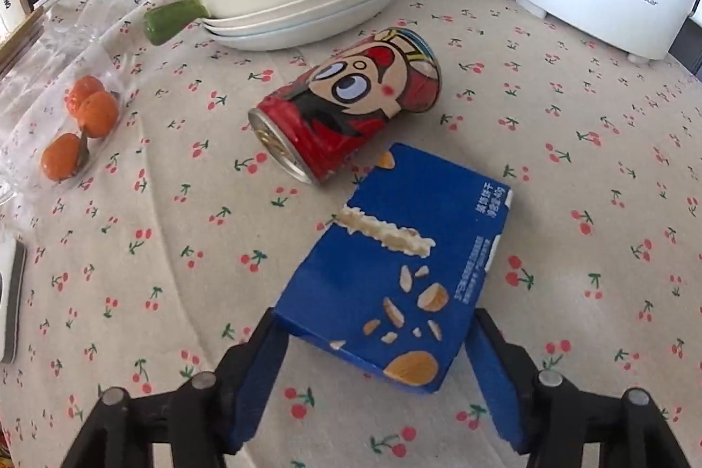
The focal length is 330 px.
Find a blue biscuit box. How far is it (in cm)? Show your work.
Position in the image: (388, 289)
Opposite edges: (327, 230), (478, 296)
Size in the image = √((478 - 327)² + (296 - 230)²) = 165 px
Real size ≈ 5.7 cm
Depth = focal length · real size / size in the image = 330 · 5.7 / 165 = 11.4 cm
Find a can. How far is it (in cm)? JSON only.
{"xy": [322, 117], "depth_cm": 12.2}
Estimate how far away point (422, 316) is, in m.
0.101
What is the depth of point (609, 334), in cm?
11.8
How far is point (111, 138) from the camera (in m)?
0.184
